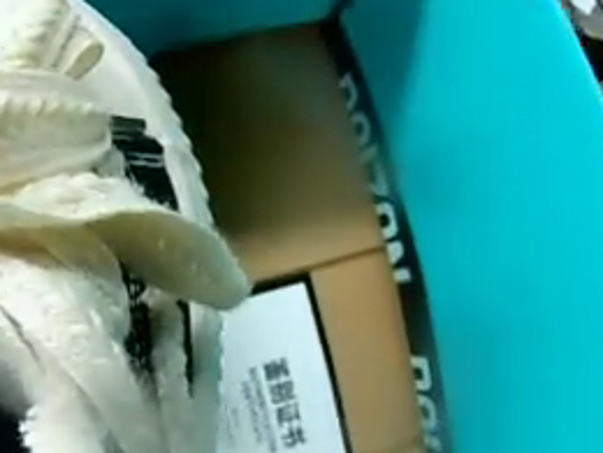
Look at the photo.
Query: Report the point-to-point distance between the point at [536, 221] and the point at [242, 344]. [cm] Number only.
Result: 15.4
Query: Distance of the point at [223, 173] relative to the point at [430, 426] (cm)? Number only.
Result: 17.5
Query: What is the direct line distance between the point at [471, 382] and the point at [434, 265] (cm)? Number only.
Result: 5.8
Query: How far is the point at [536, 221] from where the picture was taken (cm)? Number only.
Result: 17.2
